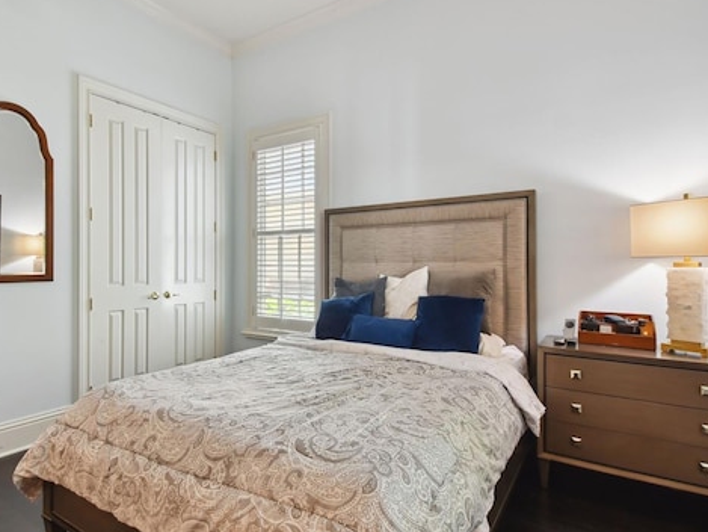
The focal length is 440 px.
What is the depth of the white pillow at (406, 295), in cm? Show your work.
Opposite edges: (411, 271), (411, 319)
Physical size ~ 31.9 cm
Apparent size = 319 - 271 = 48 px
Distance = focal length * physical size / apparent size = 440 * 31.9 / 48 = 292.4 cm
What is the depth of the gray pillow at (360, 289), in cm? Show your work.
Opposite edges: (334, 296), (385, 296)
Physical size ~ 37.4 cm
Apparent size = 385 - 334 = 51 px
Distance = focal length * physical size / apparent size = 440 * 37.4 / 51 = 322.7 cm
